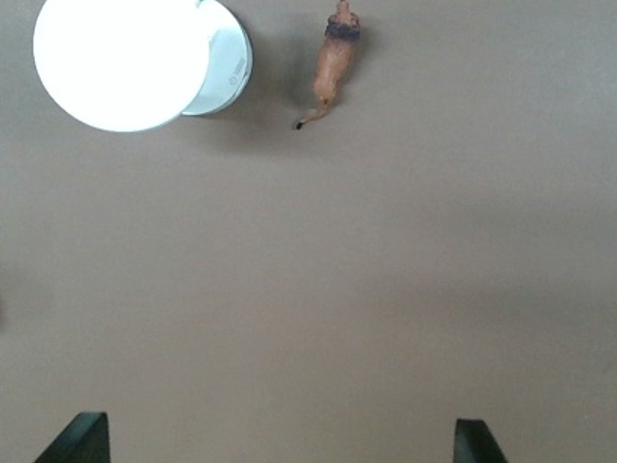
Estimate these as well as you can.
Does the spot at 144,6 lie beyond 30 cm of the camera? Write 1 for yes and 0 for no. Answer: 1
